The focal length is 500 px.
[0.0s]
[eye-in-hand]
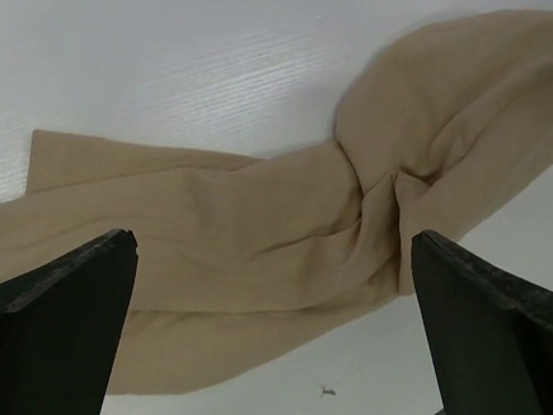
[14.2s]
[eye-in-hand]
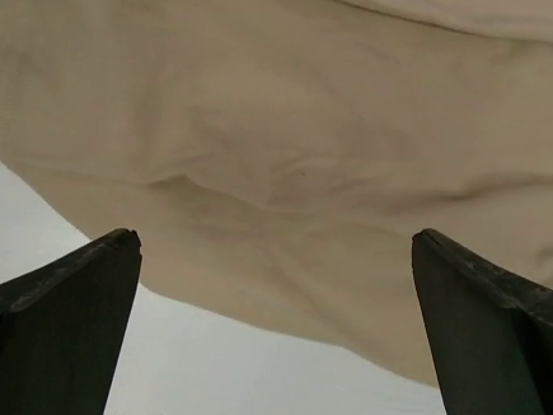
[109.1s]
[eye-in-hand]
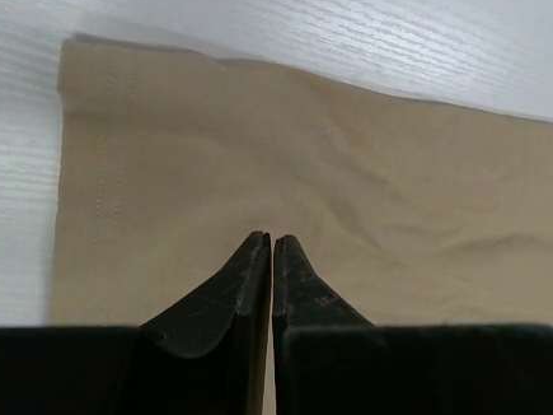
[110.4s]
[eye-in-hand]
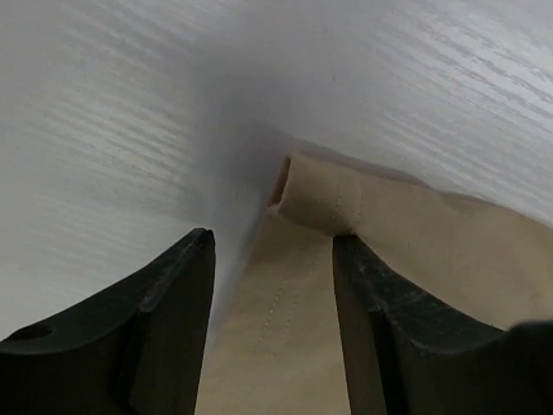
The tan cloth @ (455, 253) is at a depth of 6.1 in.
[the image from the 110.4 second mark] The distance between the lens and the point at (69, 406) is 2.3 in.
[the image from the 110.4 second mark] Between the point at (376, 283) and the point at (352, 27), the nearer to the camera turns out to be the point at (376, 283).
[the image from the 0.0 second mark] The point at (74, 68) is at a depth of 12.8 in.
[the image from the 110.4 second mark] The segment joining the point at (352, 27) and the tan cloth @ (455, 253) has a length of 3.0 in.
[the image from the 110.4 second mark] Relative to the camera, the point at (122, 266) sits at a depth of 6.6 in.
